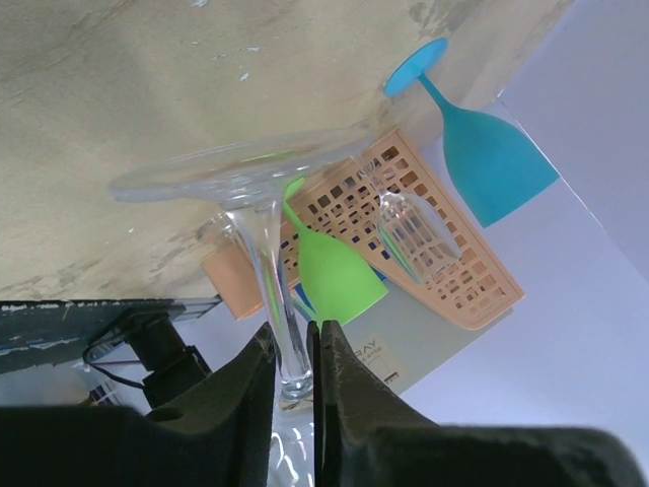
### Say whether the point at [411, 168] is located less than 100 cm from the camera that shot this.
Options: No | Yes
Yes

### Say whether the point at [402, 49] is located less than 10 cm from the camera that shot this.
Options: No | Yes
No

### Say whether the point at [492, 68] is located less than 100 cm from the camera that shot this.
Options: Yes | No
Yes

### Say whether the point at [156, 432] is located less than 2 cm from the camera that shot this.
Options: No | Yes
No

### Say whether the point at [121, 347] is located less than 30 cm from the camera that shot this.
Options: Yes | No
No

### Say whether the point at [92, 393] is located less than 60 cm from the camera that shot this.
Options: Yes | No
No

